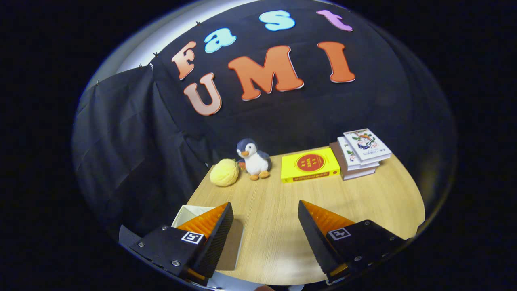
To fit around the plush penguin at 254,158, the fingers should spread 0.123 metres.
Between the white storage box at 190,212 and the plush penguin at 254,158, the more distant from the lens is the plush penguin.
